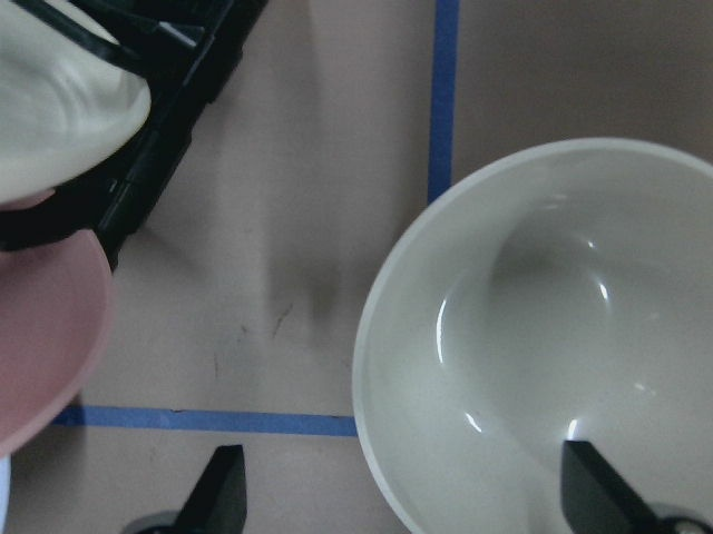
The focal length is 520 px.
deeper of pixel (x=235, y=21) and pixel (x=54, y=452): pixel (x=54, y=452)
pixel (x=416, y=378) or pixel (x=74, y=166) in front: pixel (x=74, y=166)
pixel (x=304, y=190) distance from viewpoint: 22.9 centimeters
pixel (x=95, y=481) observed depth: 25.0 centimeters
